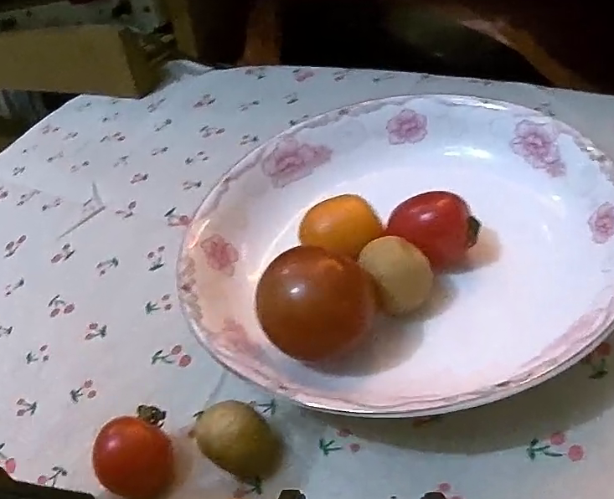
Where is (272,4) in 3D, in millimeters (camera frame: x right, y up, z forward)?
(-29, 191, 457)

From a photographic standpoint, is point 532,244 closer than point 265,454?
No

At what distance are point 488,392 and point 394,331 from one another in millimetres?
65

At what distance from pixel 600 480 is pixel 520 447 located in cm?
2.9

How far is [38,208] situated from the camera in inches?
14.47

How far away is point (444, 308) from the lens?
0.235m

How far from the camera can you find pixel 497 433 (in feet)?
0.644

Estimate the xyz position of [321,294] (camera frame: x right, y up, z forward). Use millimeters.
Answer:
(5, -15, 206)

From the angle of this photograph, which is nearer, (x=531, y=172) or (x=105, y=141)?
(x=531, y=172)

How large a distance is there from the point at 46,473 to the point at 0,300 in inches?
4.90

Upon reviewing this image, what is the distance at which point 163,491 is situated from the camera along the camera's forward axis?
0.209m

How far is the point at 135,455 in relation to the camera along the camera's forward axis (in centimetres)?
20.0

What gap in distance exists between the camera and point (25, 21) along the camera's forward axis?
1.800ft

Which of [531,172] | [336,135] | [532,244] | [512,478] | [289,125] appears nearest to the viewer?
[512,478]

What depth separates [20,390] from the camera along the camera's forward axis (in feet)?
0.853

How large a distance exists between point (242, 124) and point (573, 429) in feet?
0.902

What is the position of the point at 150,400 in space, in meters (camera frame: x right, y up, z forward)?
(-0.064, -0.059, 0.242)

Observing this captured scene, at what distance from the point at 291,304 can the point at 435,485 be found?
0.077 meters

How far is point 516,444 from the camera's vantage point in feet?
0.627

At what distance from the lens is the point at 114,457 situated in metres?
0.199

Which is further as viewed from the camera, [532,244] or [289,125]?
[289,125]

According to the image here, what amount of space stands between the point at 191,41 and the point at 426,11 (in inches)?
7.07

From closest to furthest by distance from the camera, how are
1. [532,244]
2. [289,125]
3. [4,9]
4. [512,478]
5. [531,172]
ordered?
[512,478] < [532,244] < [531,172] < [289,125] < [4,9]
